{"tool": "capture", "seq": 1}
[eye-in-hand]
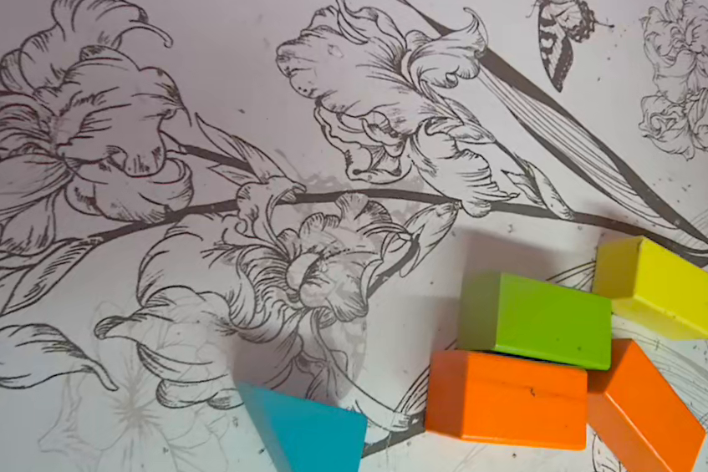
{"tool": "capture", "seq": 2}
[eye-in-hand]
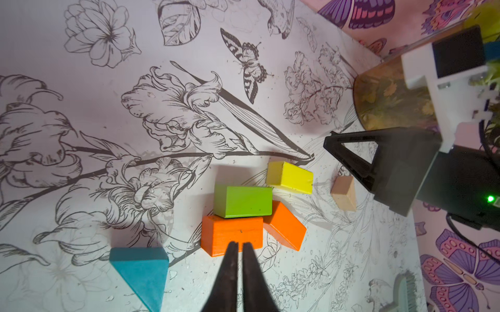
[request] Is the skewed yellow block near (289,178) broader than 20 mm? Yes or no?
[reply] Yes
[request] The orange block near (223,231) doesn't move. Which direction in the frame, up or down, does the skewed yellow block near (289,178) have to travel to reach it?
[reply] Down
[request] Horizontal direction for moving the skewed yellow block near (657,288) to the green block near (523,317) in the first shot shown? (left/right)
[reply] Left
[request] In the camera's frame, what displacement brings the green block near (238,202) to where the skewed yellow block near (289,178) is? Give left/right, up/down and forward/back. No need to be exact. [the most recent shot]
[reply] Right: 64 mm; up: 17 mm; forward: 44 mm
